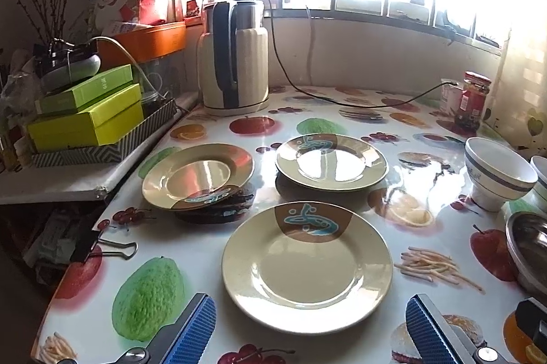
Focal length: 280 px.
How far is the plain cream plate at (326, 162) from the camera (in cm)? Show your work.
Real size ≈ 14.7 cm
Opposite edges: (276, 162), (386, 162)
Apparent size = 386 − 276 = 110 px
Depth = focal length × real size ÷ apparent size = 280 × 14.7 ÷ 110 = 37.4 cm
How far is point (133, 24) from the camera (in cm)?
40.3
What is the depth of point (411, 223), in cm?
29.3
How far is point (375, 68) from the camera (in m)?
0.665
